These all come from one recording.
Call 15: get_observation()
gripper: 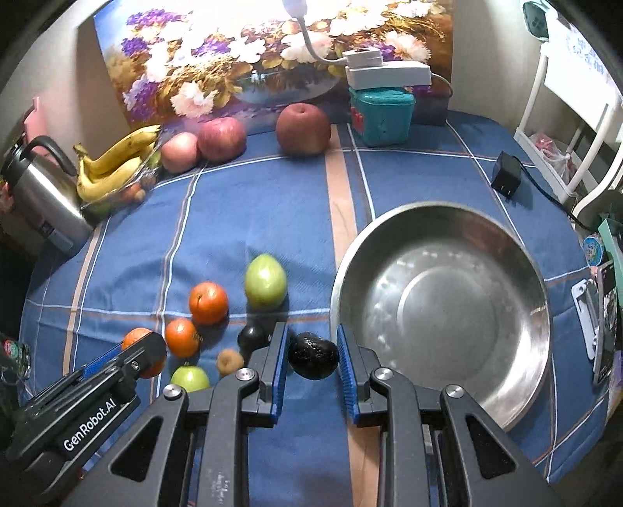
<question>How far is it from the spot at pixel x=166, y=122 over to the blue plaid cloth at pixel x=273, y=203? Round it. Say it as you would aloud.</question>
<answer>eleven inches</answer>
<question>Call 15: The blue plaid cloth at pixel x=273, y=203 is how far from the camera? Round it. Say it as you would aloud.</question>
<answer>eleven inches</answer>
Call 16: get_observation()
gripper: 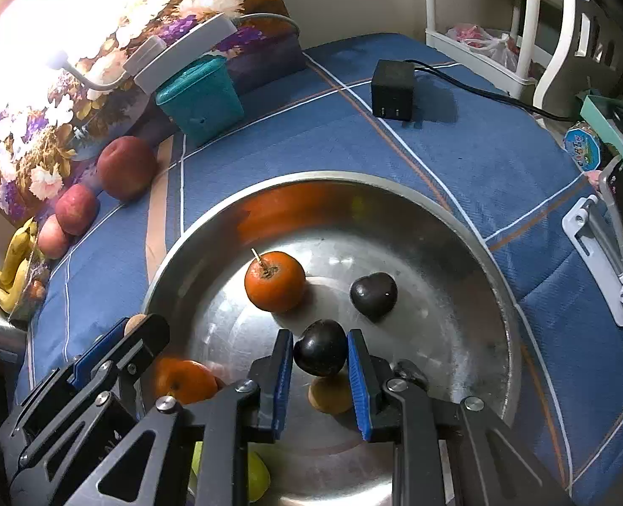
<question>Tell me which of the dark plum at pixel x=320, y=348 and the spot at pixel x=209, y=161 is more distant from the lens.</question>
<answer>the spot at pixel x=209, y=161</answer>
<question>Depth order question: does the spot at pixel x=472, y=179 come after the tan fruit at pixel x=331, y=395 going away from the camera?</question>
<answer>yep</answer>
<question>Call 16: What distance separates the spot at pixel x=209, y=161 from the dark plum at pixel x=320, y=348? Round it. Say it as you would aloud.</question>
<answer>nine inches</answer>
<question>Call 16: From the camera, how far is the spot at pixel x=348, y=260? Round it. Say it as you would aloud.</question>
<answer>six inches</answer>
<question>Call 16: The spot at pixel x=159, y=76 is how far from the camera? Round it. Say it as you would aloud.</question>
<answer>seven inches</answer>
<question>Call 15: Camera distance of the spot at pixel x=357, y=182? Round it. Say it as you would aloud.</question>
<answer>eleven inches</answer>
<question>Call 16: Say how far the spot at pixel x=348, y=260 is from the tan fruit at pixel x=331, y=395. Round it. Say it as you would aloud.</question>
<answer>three inches</answer>
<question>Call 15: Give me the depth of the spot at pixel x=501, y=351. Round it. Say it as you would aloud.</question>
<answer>seven inches</answer>
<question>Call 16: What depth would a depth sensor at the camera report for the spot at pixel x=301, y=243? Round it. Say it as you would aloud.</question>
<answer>seven inches</answer>
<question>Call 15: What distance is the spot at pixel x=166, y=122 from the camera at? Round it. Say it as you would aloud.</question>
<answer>twelve inches</answer>
